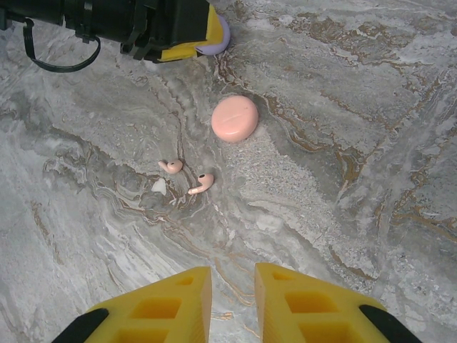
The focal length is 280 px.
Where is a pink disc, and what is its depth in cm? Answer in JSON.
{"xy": [234, 118], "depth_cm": 27.6}
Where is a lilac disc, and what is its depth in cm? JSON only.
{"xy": [226, 34], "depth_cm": 31.4}
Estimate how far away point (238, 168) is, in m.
0.281
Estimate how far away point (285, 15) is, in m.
0.313
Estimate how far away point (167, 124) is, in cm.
33.7
